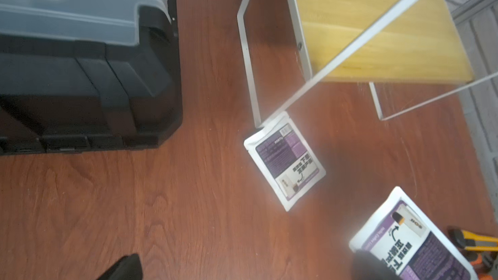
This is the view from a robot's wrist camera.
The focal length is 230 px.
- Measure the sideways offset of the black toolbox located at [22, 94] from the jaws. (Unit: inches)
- From here, 5.4 in to the left.
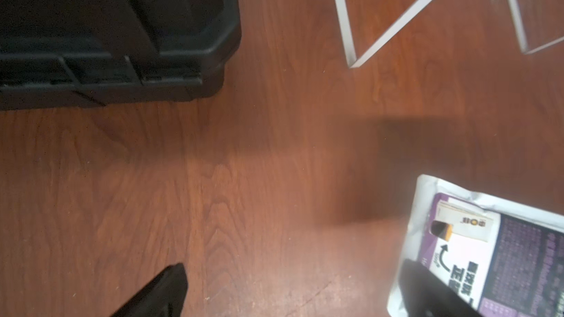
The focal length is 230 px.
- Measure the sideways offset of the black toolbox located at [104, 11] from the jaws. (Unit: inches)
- From here, 2.6 in to the left.
